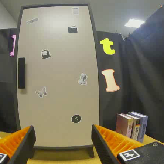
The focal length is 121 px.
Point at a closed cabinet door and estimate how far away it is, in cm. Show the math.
Pixel: (58, 78)
Opposite edges: (18, 76), (98, 76)
Span in the image = 98 - 18 = 80 px
Real span ~ 32.9 cm
Distance = focal length * real span / span in the image = 121 * 32.9 / 80 = 49.8 cm
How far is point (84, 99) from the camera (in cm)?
48.0
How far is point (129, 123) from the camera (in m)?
0.515
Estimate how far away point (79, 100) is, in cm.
47.9
